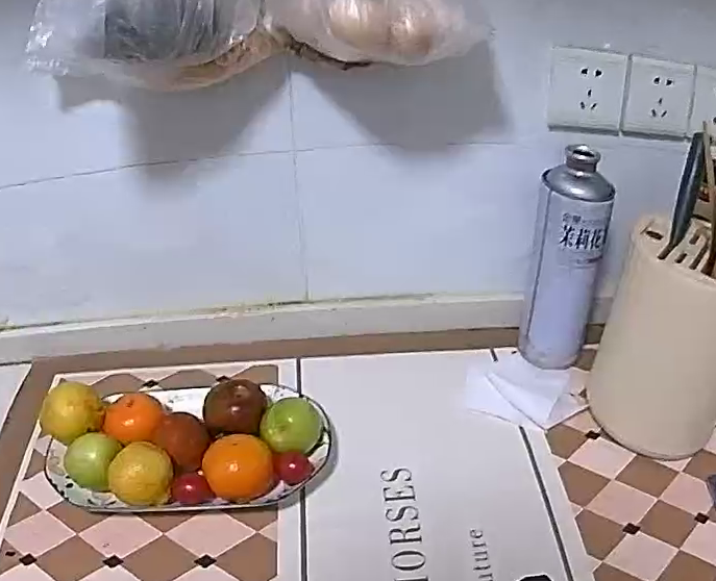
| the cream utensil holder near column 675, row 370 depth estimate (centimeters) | 54.9 |
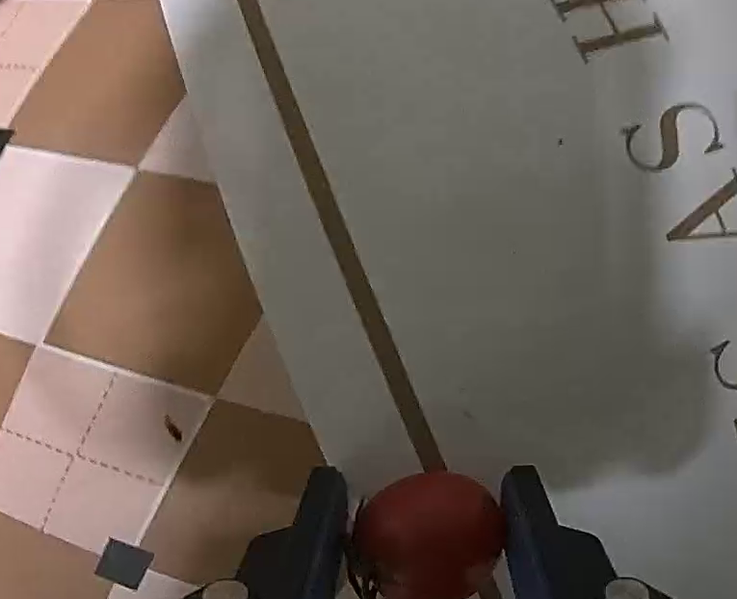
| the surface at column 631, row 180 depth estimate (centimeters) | 13.3 |
